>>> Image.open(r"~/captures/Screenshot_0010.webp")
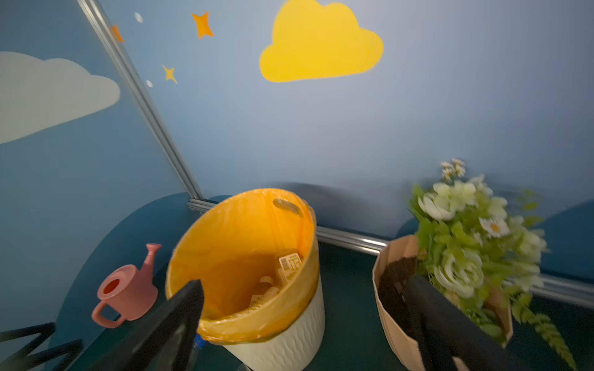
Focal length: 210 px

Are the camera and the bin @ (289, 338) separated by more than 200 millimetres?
yes

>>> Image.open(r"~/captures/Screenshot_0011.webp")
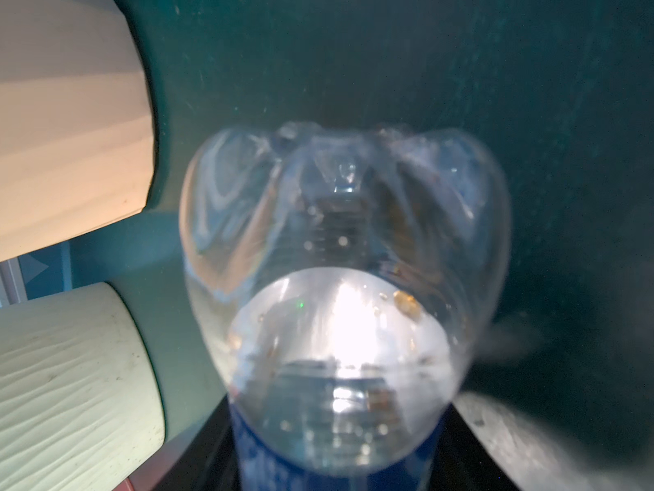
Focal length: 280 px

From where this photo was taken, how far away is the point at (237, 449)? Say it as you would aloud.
seventy-one millimetres

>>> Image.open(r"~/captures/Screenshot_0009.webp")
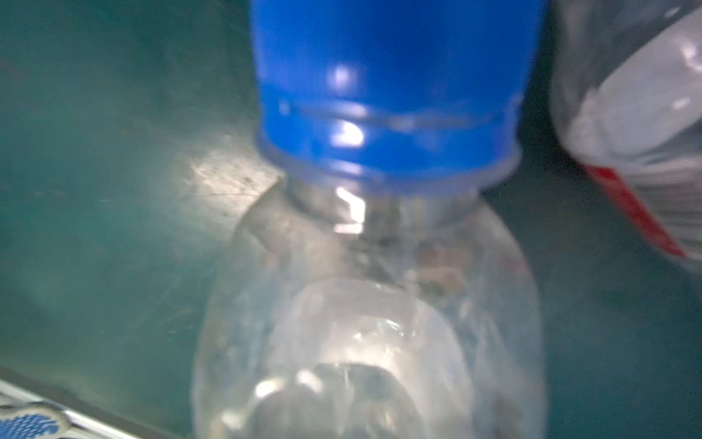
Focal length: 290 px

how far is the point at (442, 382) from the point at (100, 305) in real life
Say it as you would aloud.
one hundred eighty-five millimetres

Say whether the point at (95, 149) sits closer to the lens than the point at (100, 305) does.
yes

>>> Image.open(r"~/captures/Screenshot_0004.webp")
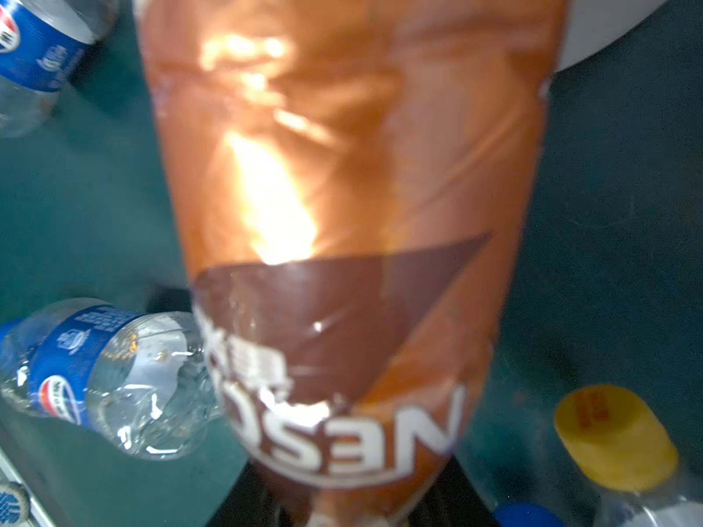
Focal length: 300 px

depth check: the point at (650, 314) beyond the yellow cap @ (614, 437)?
yes

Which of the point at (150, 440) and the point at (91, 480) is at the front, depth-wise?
the point at (150, 440)

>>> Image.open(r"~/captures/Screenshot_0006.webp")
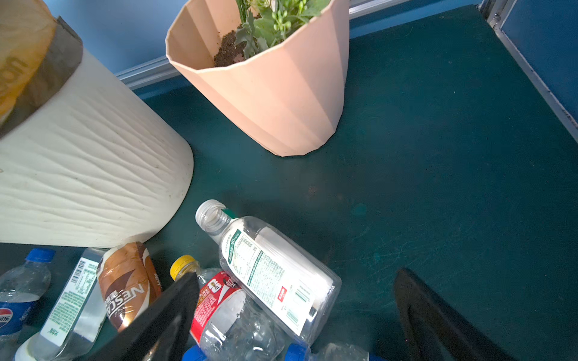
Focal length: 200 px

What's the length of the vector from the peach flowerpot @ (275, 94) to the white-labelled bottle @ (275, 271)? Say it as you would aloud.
one hundred fifty-eight millimetres

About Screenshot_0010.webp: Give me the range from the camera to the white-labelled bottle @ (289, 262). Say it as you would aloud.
five hundred four millimetres

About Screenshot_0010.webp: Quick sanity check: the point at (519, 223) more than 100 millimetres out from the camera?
yes

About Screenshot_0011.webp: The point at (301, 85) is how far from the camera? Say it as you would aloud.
one hundred one millimetres

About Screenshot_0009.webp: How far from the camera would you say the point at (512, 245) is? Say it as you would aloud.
one hundred fourteen millimetres

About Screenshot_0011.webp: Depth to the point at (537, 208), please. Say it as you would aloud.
sixty-eight millimetres

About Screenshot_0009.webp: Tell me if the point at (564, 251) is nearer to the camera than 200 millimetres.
yes

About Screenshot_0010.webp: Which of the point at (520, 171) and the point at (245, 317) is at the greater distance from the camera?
the point at (520, 171)

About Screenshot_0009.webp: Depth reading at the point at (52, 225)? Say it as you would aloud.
one hundred forty-nine millimetres

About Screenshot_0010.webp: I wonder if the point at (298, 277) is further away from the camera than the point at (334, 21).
no

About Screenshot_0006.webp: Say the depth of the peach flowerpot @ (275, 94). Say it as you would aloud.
one hundred eighty-six millimetres

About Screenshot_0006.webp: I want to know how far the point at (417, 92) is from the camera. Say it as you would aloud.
three hundred five millimetres

